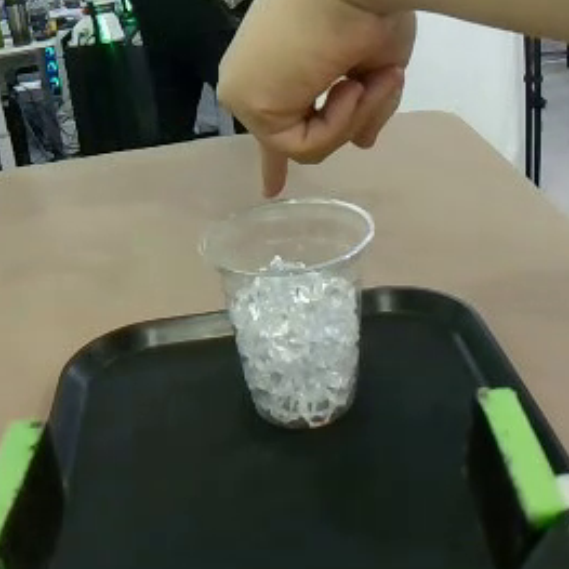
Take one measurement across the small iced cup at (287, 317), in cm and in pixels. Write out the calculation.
True size ≈ 12.1 cm
Endpoints: (287, 200), (287, 427)
Size in the image = 427 - 200 = 227 px
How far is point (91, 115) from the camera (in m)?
2.976
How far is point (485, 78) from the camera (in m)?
1.785
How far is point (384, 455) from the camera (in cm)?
36.7
